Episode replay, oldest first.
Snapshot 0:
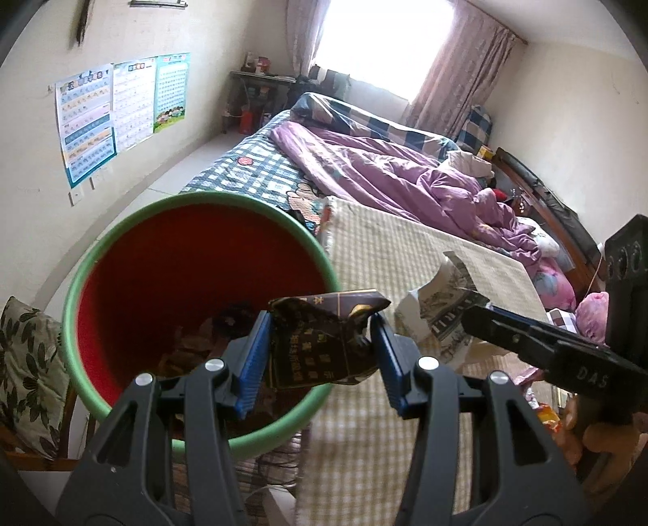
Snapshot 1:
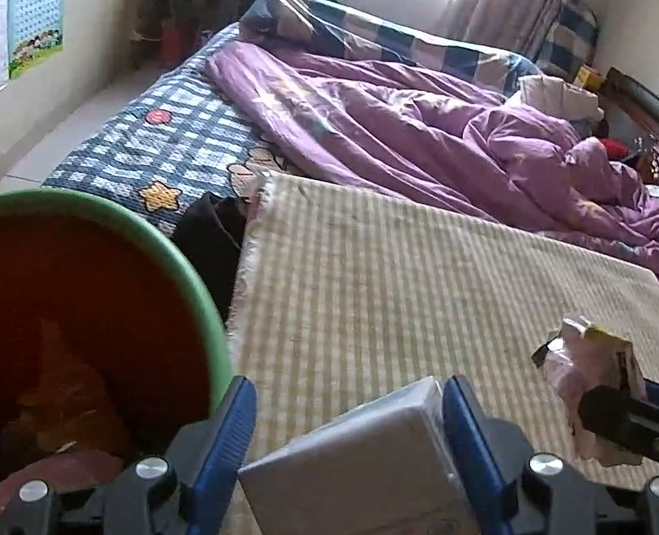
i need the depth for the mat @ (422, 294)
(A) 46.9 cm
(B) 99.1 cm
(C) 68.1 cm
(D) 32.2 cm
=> (D) 32.2 cm
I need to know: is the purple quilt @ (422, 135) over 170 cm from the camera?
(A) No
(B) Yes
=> (A) No
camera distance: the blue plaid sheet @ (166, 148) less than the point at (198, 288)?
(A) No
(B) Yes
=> (A) No
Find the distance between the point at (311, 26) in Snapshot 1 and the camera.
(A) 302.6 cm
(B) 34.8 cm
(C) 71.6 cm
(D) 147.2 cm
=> (D) 147.2 cm
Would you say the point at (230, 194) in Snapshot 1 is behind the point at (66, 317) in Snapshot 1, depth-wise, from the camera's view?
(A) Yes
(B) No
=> (A) Yes
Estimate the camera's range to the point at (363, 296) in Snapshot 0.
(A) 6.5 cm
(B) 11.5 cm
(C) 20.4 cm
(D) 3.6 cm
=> (B) 11.5 cm
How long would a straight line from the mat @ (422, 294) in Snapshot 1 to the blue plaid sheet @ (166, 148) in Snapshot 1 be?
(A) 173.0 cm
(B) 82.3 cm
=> (B) 82.3 cm
